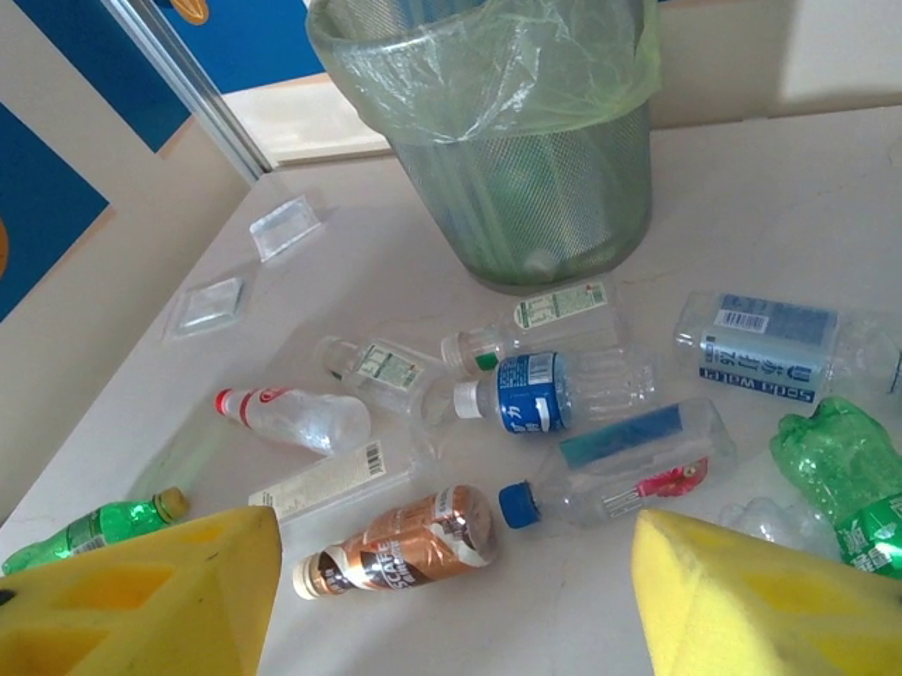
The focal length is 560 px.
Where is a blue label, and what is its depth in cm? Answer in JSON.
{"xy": [557, 390], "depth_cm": 41.6}
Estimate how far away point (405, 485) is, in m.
0.431
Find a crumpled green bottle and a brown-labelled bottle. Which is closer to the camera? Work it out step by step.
Crumpled green bottle: pixel (847, 472), depth ≈ 31.8 cm
Brown-labelled bottle: pixel (402, 548), depth ≈ 38.6 cm
Comparison: 31.8 < 38.6
Answer: crumpled green bottle
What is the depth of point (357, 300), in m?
0.653
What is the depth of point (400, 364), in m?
0.484
